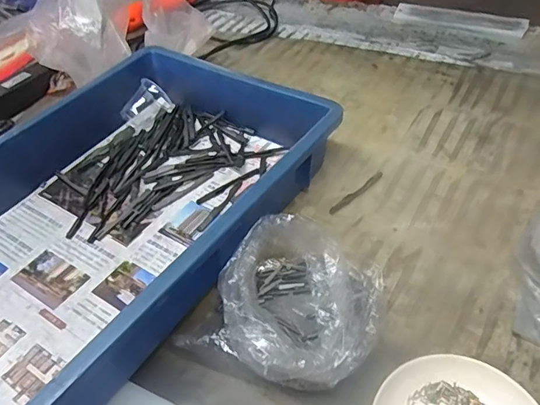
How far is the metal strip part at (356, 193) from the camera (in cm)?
50.5
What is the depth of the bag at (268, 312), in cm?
38.3
